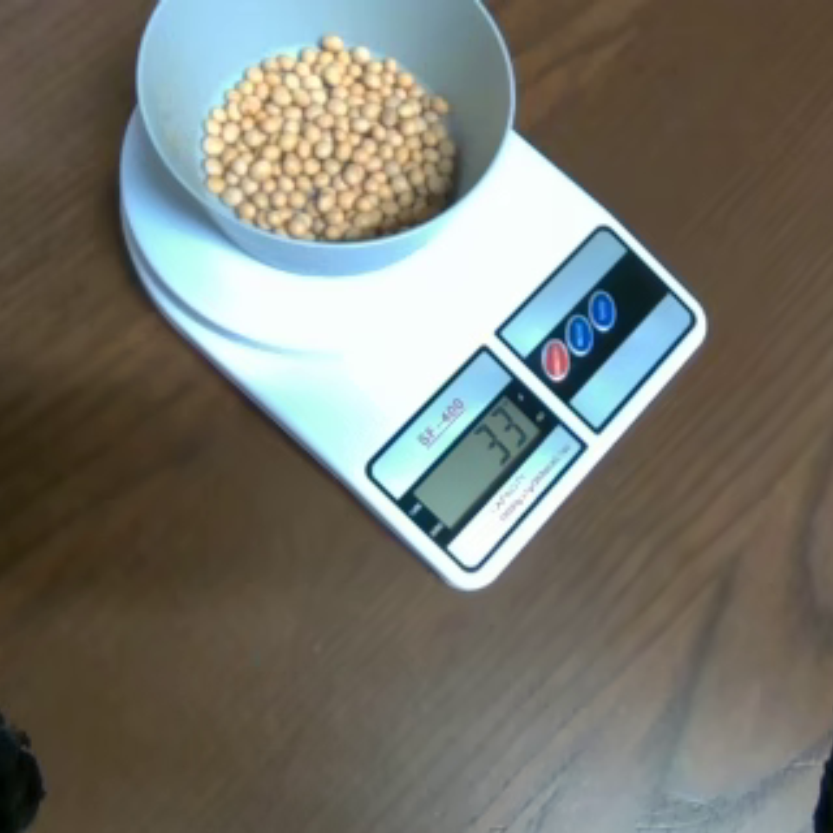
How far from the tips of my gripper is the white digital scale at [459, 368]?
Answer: about 23.4 cm
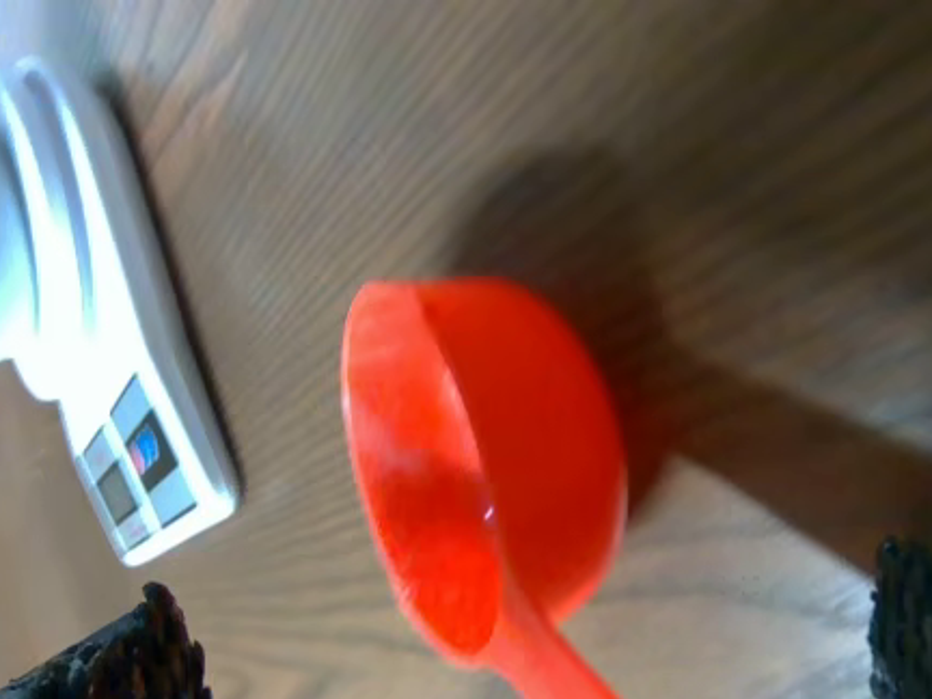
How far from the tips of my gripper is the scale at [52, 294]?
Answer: about 26.1 cm
